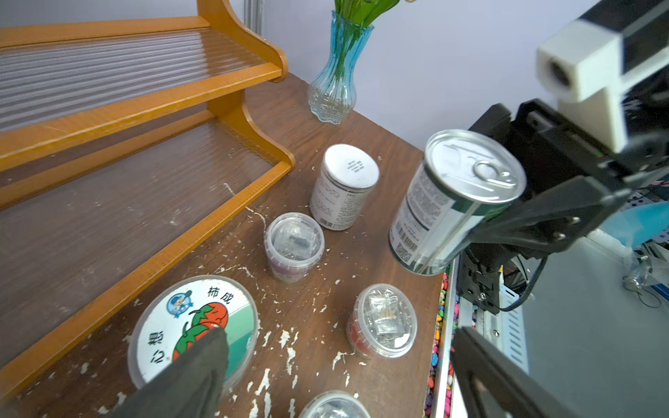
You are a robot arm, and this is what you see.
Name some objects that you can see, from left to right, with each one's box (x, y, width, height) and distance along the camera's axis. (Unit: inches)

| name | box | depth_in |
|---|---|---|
| round white plastic container | [128, 275, 130, 119] | 7.0 |
| small clear plastic cup | [264, 212, 61, 71] | 10.8 |
| blue glass vase | [308, 11, 66, 114] | 20.8 |
| white can | [310, 144, 69, 87] | 12.5 |
| small clear plastic cup | [346, 284, 71, 74] | 9.8 |

